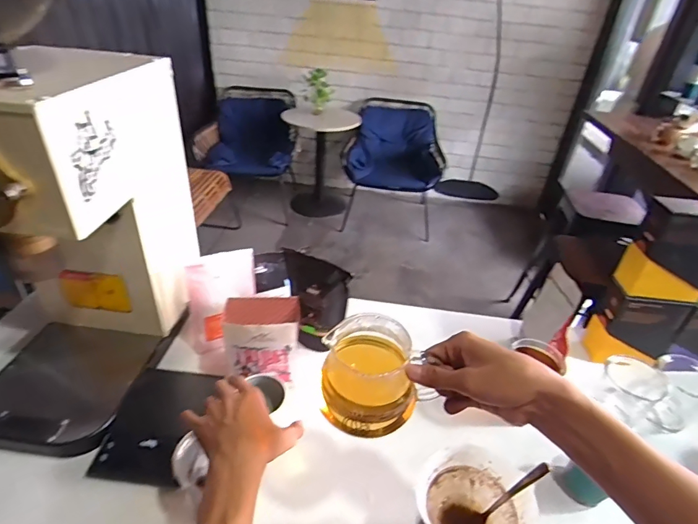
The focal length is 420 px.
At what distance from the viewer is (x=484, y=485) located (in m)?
0.469

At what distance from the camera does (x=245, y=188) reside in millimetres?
2495

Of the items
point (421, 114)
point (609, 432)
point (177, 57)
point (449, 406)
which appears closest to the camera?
point (609, 432)

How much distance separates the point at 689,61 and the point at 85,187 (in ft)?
6.867

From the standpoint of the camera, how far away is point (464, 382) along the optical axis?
37.9cm

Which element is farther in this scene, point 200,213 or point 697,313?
point 200,213

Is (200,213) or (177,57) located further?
(177,57)

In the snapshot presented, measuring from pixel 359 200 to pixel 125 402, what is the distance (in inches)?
81.73

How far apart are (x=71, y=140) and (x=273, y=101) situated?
244.8 cm

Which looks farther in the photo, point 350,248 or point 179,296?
point 350,248

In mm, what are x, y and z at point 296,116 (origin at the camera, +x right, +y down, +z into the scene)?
(-329, -903, 2639)

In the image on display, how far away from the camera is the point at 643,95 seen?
194.9 centimetres

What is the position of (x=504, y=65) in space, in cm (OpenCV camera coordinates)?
(87.9, -111.3, 240.2)

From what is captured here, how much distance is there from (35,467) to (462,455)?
1.811 feet

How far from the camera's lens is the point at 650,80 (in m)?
1.903

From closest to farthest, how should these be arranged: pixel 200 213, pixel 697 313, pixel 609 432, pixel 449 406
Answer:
1. pixel 609 432
2. pixel 449 406
3. pixel 697 313
4. pixel 200 213

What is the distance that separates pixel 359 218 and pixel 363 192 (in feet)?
0.541

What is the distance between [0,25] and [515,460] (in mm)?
850

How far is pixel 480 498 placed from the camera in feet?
1.554

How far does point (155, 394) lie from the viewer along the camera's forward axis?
68.7cm

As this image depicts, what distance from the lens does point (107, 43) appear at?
1858 mm

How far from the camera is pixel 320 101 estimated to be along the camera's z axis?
2510 mm

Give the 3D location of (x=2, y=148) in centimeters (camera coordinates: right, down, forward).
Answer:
(-36.7, -11.9, 44.8)
